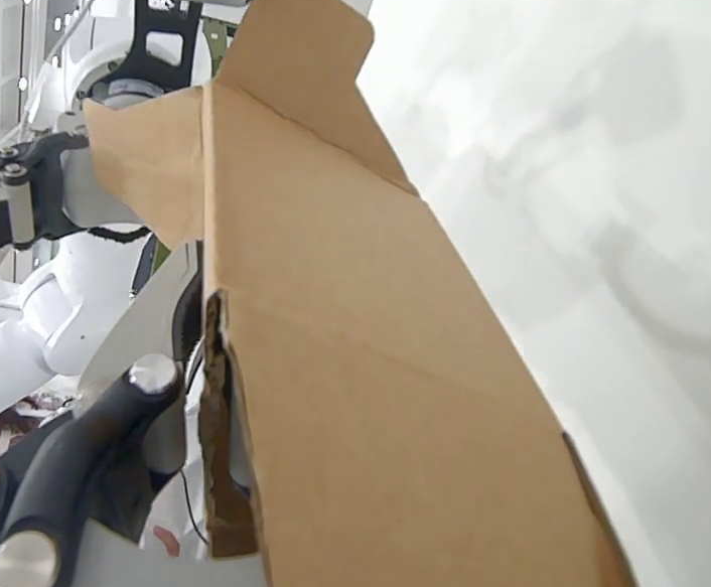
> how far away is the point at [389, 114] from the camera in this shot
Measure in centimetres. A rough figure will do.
44 cm
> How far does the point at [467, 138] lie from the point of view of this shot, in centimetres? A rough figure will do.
33 cm
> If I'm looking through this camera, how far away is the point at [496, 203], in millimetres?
306 mm
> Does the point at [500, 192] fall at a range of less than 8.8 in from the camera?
no
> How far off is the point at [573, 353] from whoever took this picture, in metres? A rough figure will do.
0.25 m
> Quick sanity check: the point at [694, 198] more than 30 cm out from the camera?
no
